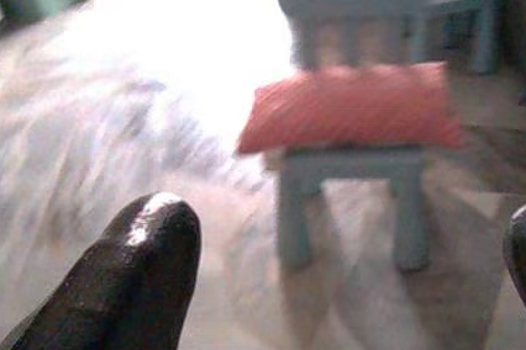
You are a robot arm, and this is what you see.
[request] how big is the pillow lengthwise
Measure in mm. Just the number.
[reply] 395
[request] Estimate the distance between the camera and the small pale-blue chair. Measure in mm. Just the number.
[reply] 1110
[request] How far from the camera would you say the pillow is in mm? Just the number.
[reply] 977
